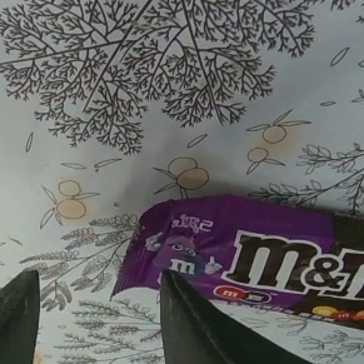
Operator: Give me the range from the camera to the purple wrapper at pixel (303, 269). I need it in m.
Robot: 0.172 m
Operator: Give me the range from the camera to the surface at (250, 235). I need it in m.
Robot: 0.164 m
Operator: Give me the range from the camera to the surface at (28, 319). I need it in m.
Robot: 0.118 m
